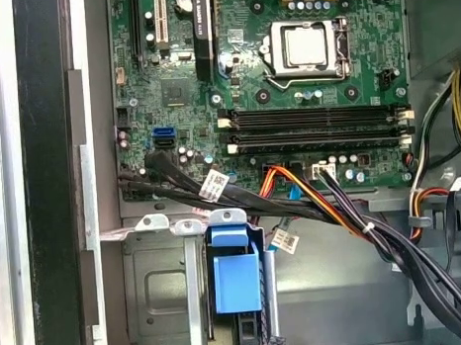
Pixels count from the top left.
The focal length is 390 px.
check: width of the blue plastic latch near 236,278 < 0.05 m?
Yes.

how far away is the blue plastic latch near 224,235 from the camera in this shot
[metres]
0.18 m.

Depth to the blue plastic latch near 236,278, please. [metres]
0.18 m.

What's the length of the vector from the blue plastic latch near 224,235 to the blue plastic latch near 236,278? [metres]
0.02 m.

